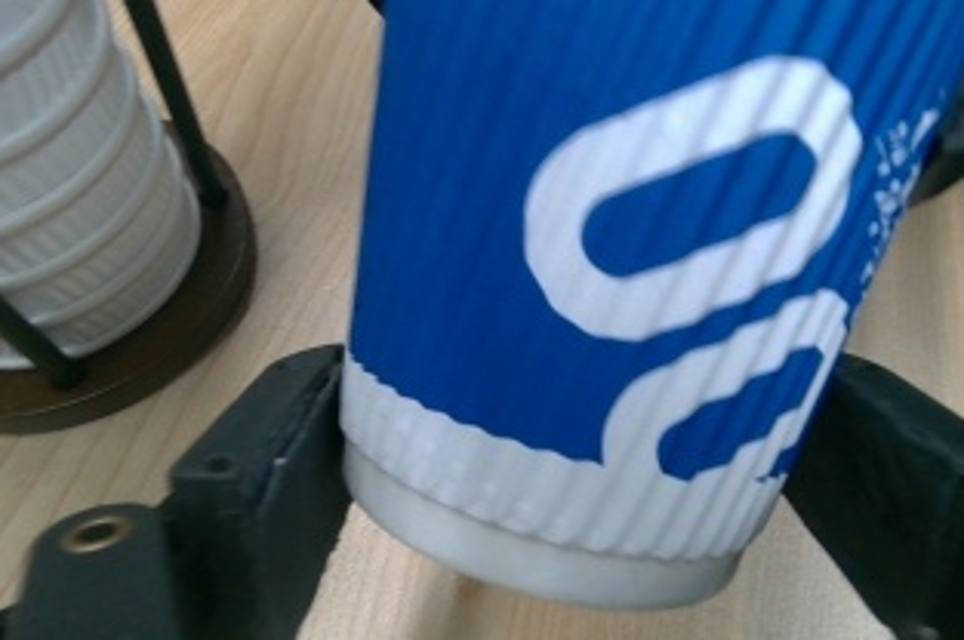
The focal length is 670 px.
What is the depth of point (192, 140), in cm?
17.3
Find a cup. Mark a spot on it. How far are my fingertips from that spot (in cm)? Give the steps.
Where the fingertips would meet: at (556, 395), depth ≈ 11.4 cm
Cup: at (651, 143), depth ≈ 5.4 cm
Forward = object depth − fingertip depth = 5.4 − 11.4 = -6.0 cm
Right of the fingertips ≈ 0.3 cm
Down from the fingertips ≈ -2.4 cm
Distance = √(forward² + right² + down²) = √((-6.0)² + 0.3² + (-2.4)²) = 6.5 cm
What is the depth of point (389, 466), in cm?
7.3
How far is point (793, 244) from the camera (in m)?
0.06
